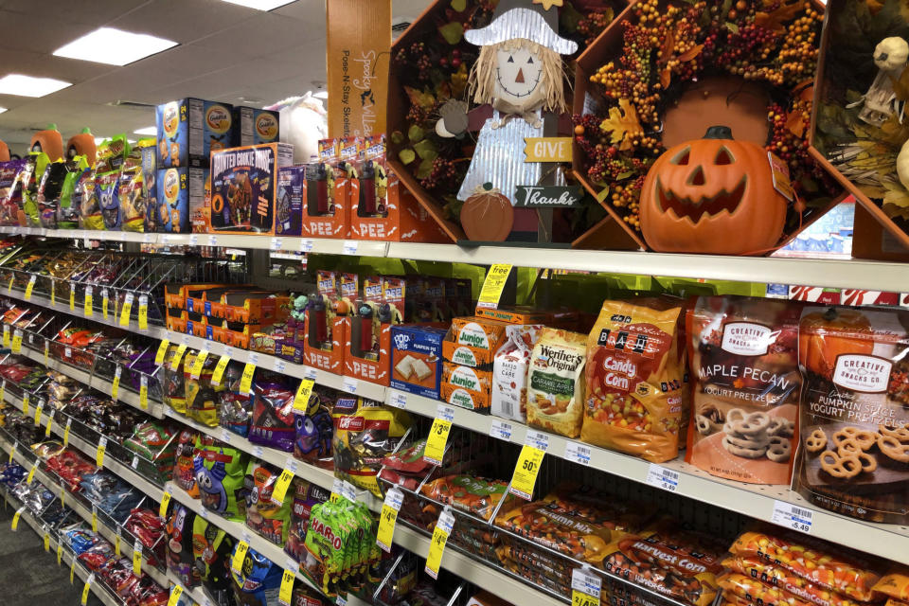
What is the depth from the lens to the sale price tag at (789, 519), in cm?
105.7
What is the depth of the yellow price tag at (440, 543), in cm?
162.8
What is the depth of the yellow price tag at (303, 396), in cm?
209.0
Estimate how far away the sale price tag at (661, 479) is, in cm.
121.6
